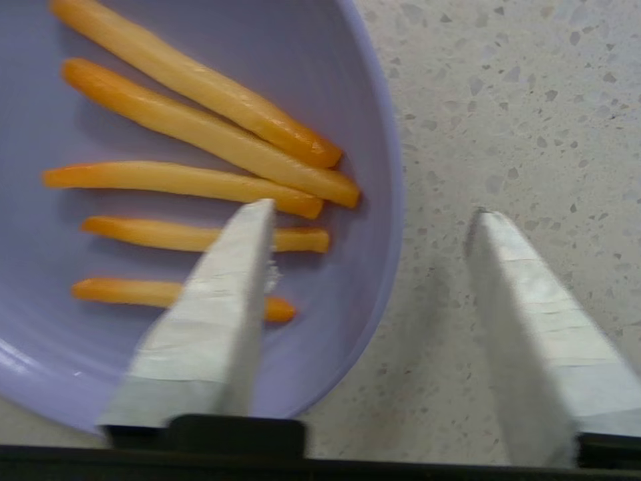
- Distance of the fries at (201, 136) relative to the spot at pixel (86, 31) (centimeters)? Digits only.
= 4.9
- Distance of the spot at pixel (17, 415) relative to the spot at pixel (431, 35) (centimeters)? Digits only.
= 25.2
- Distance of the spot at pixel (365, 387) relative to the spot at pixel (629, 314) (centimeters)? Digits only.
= 9.5
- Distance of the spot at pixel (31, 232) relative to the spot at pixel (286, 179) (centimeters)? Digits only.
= 11.5
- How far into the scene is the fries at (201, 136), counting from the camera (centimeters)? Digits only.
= 14.1
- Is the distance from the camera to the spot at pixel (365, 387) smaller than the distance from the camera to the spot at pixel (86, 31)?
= no
